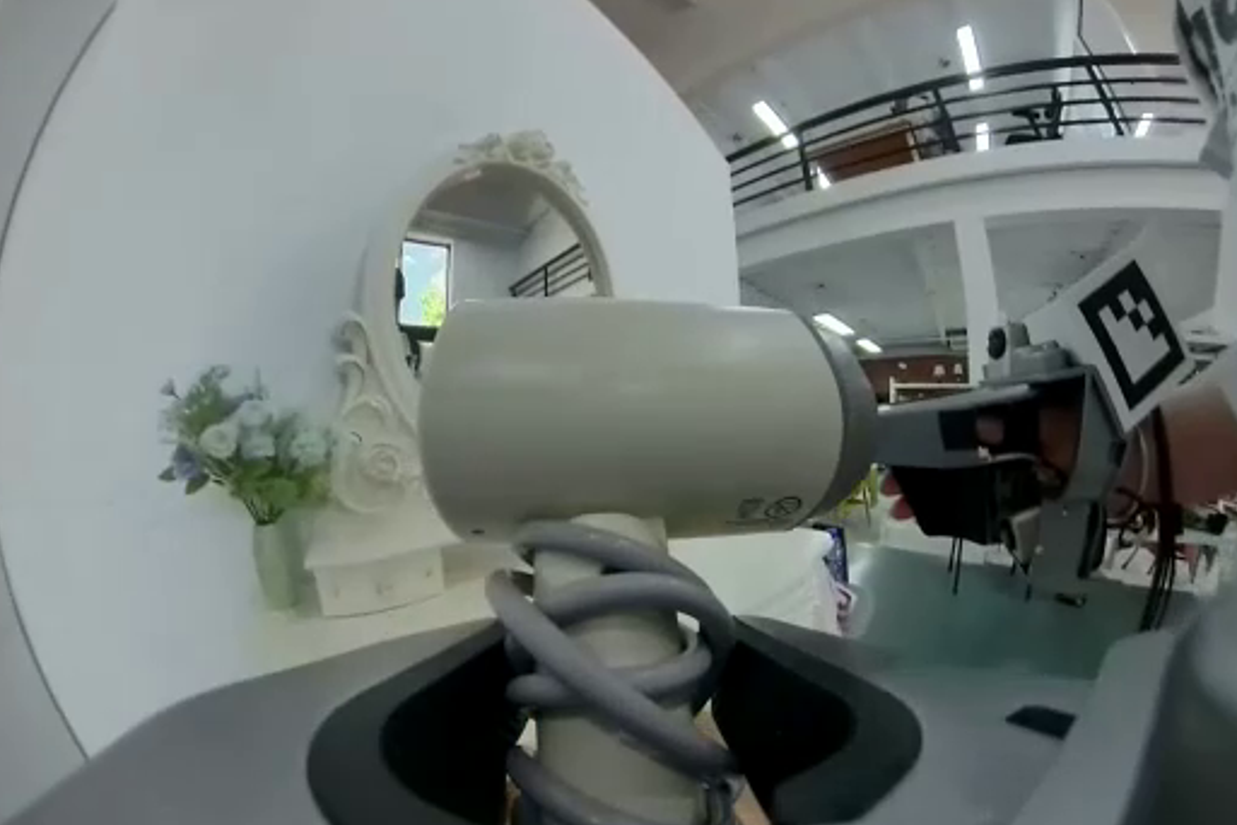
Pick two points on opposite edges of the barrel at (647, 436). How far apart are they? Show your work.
Actual size: about 5.0 cm
Endpoints: (644, 303), (649, 517)
Size in the image = sqrt((649 - 644)^2 + (517 - 303)^2) = 214 px
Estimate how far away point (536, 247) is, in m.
0.699
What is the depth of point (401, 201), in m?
0.491
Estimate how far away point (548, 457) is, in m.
0.074
